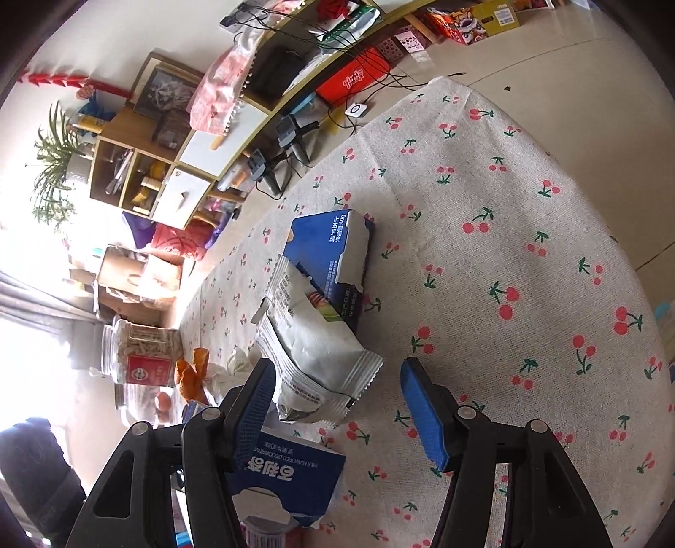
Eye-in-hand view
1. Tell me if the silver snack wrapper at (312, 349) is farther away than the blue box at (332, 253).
No.
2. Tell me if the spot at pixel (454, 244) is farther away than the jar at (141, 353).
No.
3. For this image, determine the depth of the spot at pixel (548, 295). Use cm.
About 8.9cm.
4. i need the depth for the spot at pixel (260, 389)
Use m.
The depth is 0.096m.
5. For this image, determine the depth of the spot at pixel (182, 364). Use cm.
Around 16.8cm.
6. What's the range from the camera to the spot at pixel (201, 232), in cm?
Estimated at 131.2cm.
